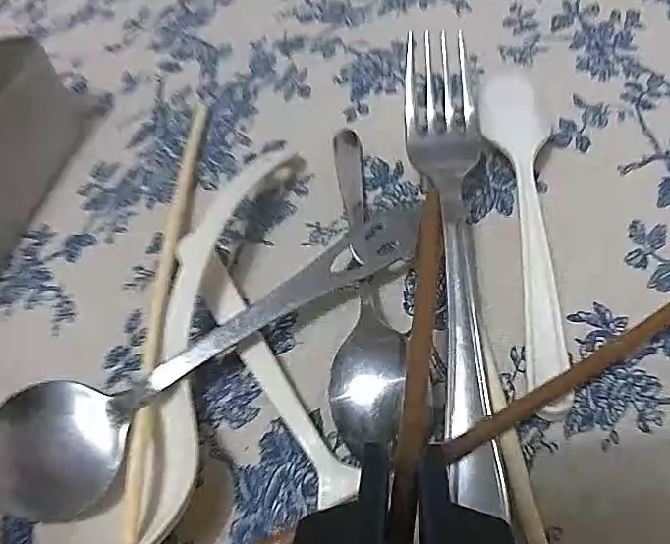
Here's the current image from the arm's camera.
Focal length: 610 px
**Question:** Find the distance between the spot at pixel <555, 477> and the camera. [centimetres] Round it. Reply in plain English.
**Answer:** Looks like 15 cm.

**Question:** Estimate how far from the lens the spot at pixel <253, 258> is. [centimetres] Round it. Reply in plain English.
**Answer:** The depth is 22 cm.

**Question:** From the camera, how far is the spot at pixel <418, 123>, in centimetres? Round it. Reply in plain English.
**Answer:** Depth: 24 cm.

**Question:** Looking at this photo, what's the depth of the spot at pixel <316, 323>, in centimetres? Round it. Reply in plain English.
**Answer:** Estimated at 20 cm.

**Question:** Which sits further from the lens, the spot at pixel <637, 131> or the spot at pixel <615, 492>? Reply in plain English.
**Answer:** That's the spot at pixel <637, 131>.

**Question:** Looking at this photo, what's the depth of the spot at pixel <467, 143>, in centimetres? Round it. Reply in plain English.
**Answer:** Approximately 23 cm.

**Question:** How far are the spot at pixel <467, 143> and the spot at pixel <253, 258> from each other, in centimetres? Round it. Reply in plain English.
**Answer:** Approximately 9 cm.

